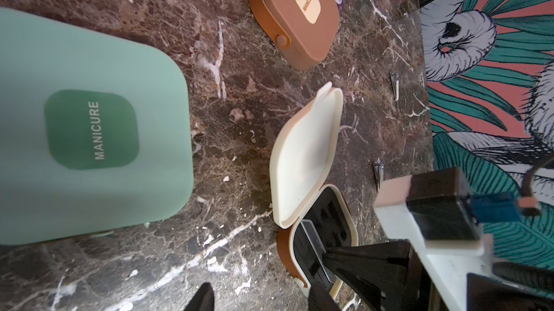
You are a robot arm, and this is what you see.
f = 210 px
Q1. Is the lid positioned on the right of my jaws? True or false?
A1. True.

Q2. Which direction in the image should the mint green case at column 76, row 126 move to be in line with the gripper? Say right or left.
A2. Right.

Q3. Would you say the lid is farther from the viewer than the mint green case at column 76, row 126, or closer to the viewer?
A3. Farther.

